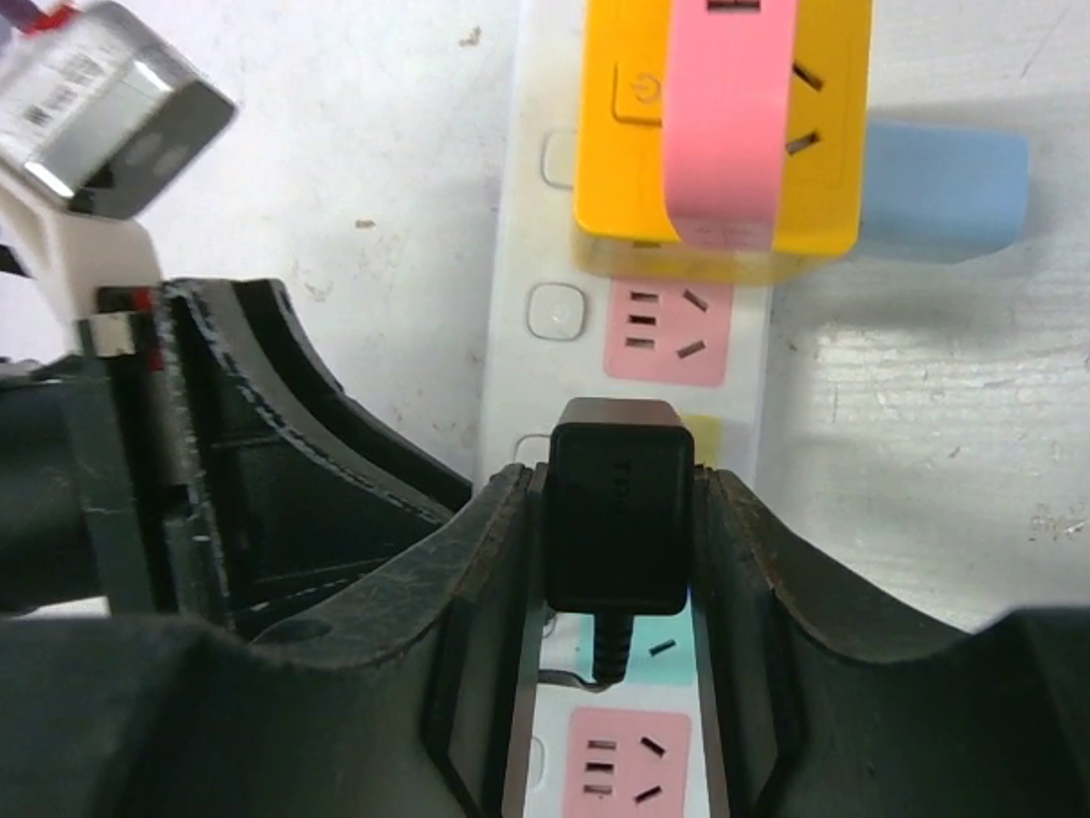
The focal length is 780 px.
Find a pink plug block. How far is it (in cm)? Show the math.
Position in the image: (630, 745)
Edge pixels: (570, 761), (686, 769)
Size in the image = √((686 − 570)² + (769 − 761)²) = 116 px
Real size ≈ 3.3 cm
Depth = focal length × real size ÷ size in the image = 780 × 3.3 ÷ 116 = 22.2 cm
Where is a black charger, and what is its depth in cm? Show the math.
Position in the image: (619, 444)
Edge pixels: (546, 539), (688, 544)
Size in the image = √((688 − 546)² + (544 − 539)²) = 142 px
Real size ≈ 2.5 cm
Depth = focal length × real size ÷ size in the image = 780 × 2.5 ÷ 142 = 13.7 cm
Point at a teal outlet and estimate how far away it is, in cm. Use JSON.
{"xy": [662, 651], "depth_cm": 21.8}
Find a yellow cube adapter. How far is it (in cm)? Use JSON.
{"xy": [630, 243], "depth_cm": 16.0}
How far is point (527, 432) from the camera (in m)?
0.21
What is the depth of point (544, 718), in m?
0.22
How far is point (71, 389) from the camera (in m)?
0.17
